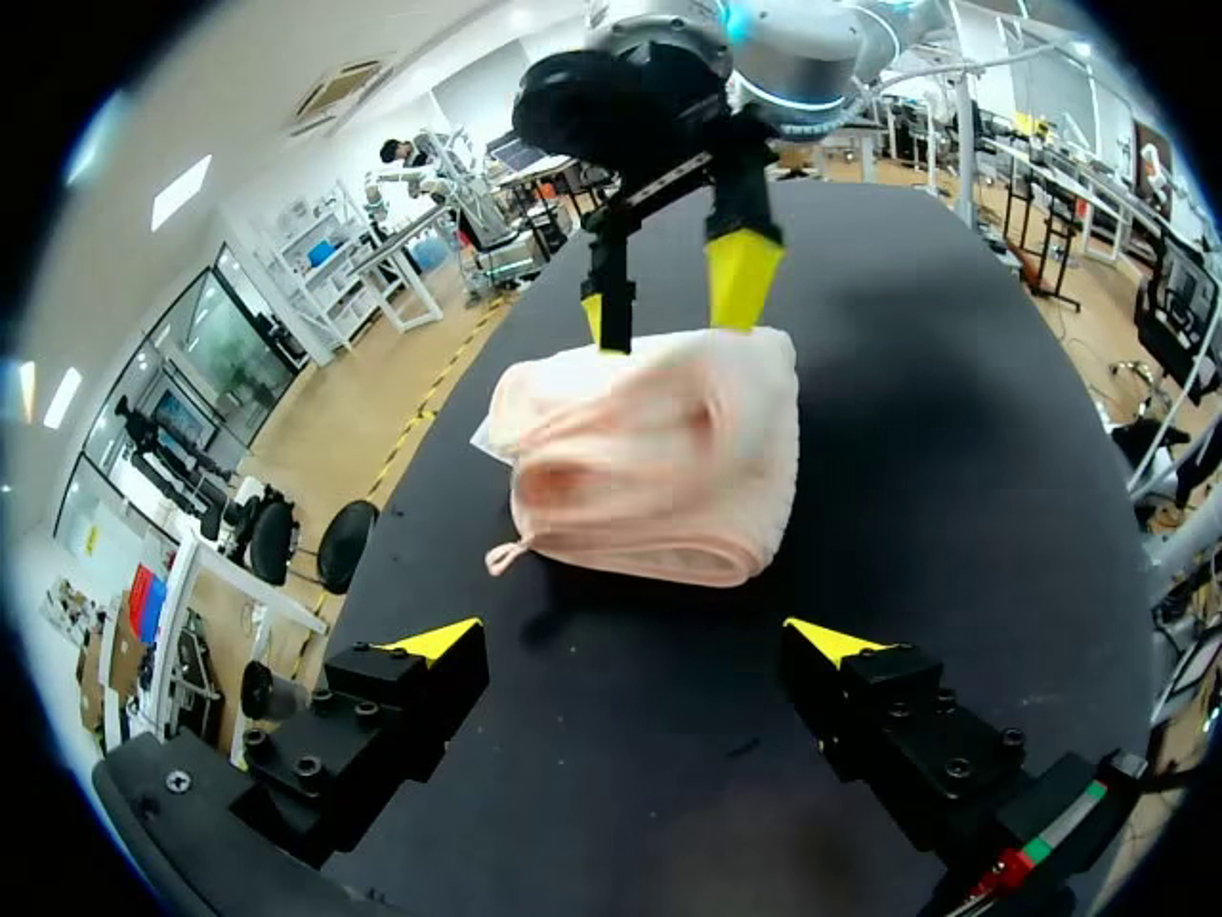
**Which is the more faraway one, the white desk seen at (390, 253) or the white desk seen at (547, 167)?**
The white desk seen at (390, 253)

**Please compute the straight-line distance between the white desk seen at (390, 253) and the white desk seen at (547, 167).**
51.2 inches

